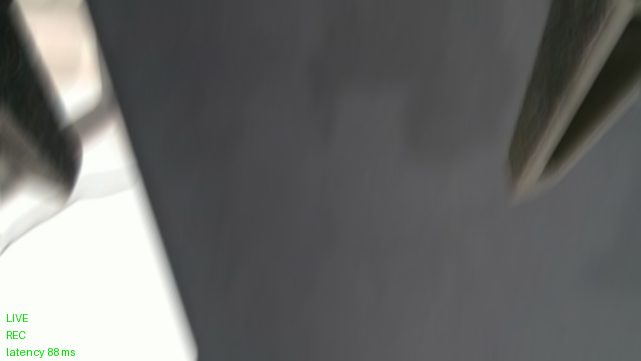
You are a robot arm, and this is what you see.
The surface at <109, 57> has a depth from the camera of 402 mm.
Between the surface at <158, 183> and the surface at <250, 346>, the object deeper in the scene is the surface at <250, 346>.
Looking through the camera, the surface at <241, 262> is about 468 mm away.
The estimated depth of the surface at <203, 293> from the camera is 493 mm.
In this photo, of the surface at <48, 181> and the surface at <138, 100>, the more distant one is the surface at <138, 100>.
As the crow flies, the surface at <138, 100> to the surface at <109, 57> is 36 mm.
